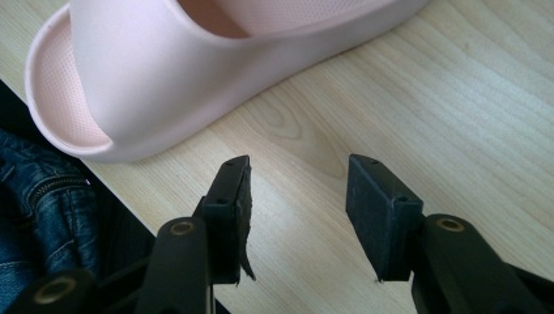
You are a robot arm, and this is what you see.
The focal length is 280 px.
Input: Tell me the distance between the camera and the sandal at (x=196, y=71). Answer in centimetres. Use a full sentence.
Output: The sandal at (x=196, y=71) appears at a camera distance of 11.8 cm.
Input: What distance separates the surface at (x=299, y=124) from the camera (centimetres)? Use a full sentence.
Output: The depth of the surface at (x=299, y=124) is 17.5 cm.
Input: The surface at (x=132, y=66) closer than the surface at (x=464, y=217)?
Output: yes
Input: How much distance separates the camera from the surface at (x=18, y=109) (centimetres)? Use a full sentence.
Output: Relative to the camera, the surface at (x=18, y=109) sits at a depth of 28.3 cm.
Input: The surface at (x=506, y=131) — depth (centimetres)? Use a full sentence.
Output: The z-distance from the camera to the surface at (x=506, y=131) is 15.8 cm.
